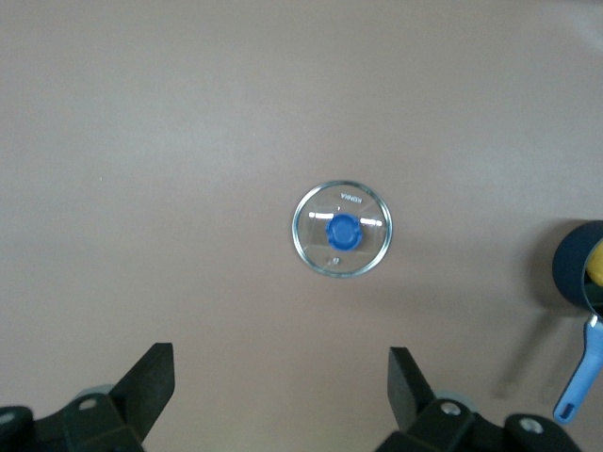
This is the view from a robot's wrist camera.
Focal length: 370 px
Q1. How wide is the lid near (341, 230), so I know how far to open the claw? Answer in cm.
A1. 17.4 cm.

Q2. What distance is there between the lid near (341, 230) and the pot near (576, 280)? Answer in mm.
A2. 374 mm.

